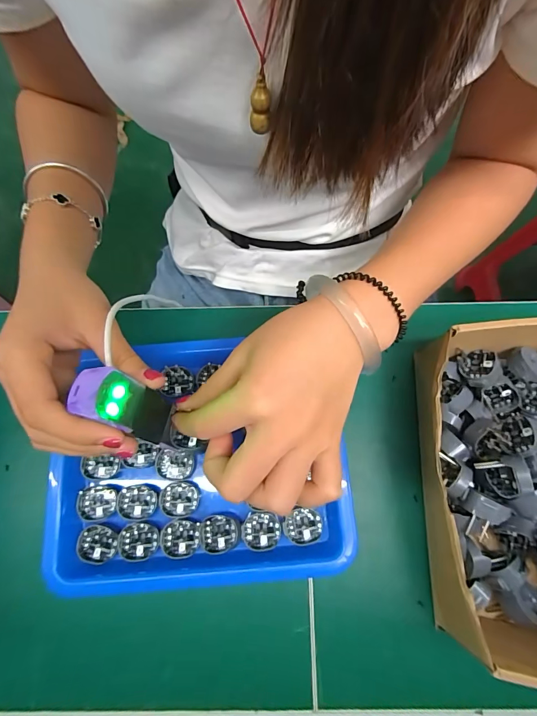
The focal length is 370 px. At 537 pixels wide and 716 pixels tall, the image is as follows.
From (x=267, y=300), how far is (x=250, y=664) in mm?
301

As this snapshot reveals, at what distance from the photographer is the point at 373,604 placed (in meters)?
0.27

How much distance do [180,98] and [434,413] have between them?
0.24m

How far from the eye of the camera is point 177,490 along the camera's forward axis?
0.28 m

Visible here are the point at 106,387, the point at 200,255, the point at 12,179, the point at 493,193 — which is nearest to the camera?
the point at 106,387

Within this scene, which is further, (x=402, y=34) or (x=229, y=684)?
(x=229, y=684)

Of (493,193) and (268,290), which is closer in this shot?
(493,193)

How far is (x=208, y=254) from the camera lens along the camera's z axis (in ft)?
1.24

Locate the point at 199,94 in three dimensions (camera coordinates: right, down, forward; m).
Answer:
(-0.035, -0.135, 0.188)

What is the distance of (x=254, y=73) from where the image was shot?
16.9cm

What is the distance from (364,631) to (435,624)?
50 mm

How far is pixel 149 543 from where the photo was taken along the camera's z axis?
0.27 meters

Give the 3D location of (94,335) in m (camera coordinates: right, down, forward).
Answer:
(-0.100, -0.013, 0.211)

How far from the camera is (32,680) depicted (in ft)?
0.84

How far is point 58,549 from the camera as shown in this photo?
0.26m

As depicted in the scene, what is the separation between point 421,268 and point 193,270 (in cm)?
25.2

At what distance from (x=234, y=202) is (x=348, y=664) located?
0.36 metres

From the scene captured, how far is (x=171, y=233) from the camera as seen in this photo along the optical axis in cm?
42.1

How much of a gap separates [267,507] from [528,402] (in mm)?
222

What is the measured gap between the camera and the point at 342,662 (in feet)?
0.85

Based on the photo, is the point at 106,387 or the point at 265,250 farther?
the point at 265,250

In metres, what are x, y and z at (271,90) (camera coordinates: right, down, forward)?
(0.001, -0.126, 0.172)

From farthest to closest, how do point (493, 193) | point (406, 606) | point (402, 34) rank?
point (406, 606)
point (493, 193)
point (402, 34)
